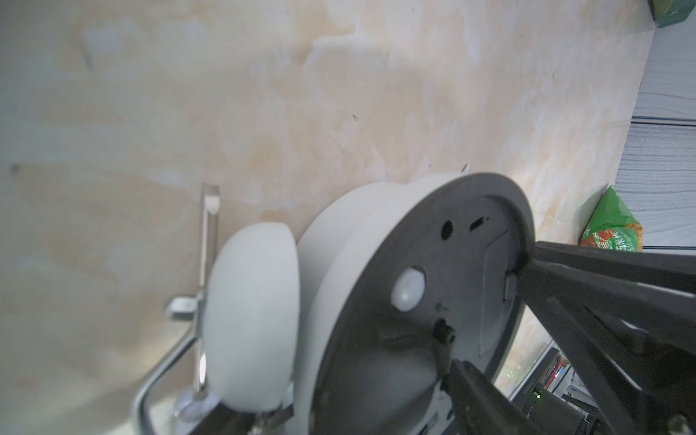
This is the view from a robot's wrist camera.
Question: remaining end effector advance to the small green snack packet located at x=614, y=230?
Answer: Around 0.198 metres.

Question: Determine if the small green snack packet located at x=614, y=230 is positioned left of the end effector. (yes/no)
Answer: No.

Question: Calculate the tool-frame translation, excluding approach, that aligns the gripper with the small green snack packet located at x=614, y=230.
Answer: 0.314 metres right; 0.046 metres down.

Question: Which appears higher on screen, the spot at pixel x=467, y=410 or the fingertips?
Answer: The fingertips.

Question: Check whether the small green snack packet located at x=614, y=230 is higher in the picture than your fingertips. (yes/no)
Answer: Yes.

